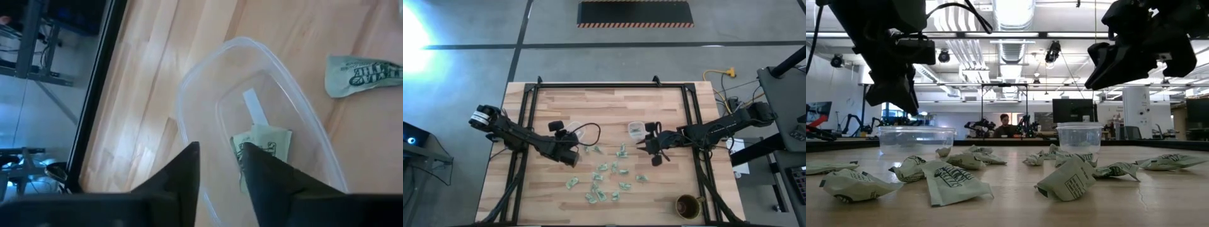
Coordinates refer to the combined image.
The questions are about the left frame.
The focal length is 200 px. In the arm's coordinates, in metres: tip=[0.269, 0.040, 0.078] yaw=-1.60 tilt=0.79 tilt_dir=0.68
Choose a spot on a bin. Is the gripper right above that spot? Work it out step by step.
Bin: pixel (189, 100)
Spot straight below the gripper: (267, 154)
Error right in the image ≈ -0.085 m
Error up in the image ≈ 0.063 m
Image right, in the arm's axes = (cos(yaw), sin(yaw)) = (cos(-1.60), sin(-1.60)) = (-0.029, -1.000)
Image up, in the arm's axes = (-sin(yaw), cos(yaw)) = (1.000, -0.029)
Move = error right × image right + error up × image up = -0.085 × (-0.029, -1.000) + 0.063 × (1.000, -0.029) = (0.065, 0.083) m
New position = tip + move = (0.269, 0.040) + (0.065, 0.083) = (0.334, 0.123) m
Distance to move = √(0.065² + 0.083²) = 0.105 m
Lined up (within 0.02 m)? 0.105 ≥ 0.02, so no
